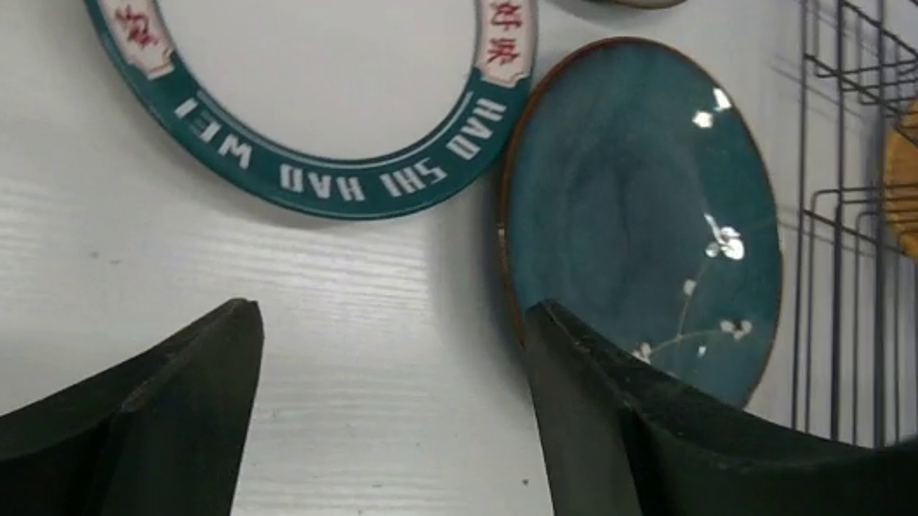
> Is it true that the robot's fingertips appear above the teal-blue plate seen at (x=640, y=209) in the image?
No.
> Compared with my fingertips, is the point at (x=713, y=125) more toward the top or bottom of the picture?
Top.
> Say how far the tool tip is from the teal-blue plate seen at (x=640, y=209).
25.3 centimeters.
